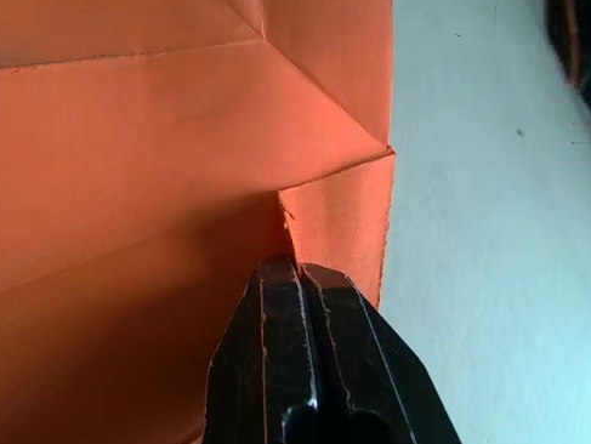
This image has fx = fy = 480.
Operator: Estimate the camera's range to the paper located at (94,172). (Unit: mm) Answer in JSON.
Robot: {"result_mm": 91}
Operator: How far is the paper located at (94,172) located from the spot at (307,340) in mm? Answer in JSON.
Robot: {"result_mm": 54}
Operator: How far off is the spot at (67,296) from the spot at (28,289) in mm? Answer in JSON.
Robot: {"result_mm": 7}
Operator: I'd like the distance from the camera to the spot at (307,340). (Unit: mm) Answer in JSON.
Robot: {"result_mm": 68}
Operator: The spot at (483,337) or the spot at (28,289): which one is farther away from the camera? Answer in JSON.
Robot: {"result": "spot at (483,337)"}
